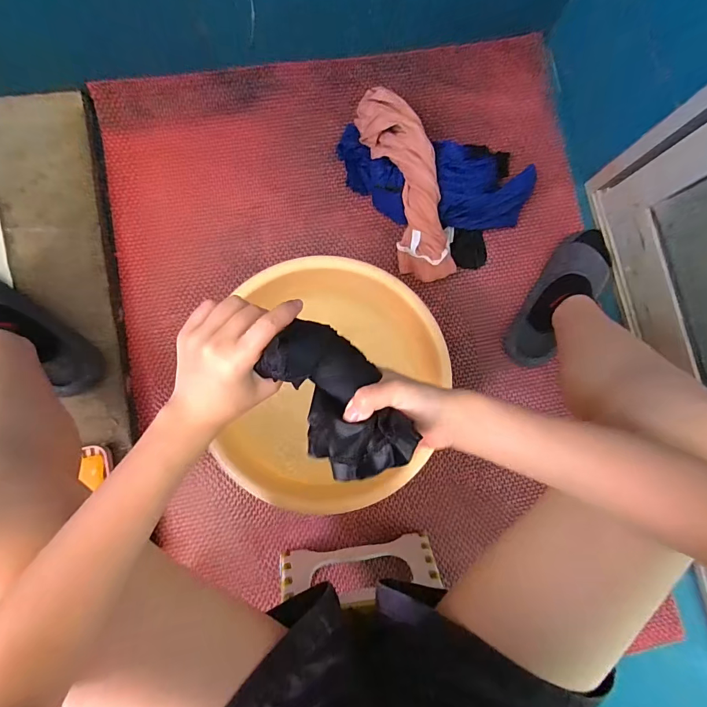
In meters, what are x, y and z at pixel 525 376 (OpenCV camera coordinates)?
(0.302, 0.041, 0.693)

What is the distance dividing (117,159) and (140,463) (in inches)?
25.43

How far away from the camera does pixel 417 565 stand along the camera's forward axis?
590mm

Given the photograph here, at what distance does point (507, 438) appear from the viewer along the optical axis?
319 mm

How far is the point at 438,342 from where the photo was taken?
1.922ft

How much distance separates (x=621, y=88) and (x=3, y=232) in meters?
1.023

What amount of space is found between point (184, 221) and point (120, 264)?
134 millimetres

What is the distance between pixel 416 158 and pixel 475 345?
33.2cm

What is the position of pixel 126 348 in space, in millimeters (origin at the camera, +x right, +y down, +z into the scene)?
(-381, -9, 662)

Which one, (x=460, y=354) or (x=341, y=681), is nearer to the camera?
(x=341, y=681)

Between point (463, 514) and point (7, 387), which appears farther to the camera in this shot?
point (463, 514)

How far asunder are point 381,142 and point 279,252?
10.04 inches

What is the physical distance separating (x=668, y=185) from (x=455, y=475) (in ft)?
1.867

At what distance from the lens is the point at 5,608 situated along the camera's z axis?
24.3 cm

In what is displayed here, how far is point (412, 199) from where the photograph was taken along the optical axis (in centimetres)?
63.8

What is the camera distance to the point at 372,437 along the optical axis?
12.08 inches

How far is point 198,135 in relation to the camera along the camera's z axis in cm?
71.8

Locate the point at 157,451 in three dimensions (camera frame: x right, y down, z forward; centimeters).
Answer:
(-14.6, 7.3, 29.3)

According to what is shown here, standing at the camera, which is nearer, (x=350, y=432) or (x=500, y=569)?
(x=350, y=432)

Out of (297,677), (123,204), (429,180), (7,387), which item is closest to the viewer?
(297,677)

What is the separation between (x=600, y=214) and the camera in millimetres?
735

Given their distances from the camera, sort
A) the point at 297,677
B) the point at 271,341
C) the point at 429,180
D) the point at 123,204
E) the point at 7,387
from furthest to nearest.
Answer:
1. the point at 123,204
2. the point at 429,180
3. the point at 7,387
4. the point at 297,677
5. the point at 271,341

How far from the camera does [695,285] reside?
604 millimetres
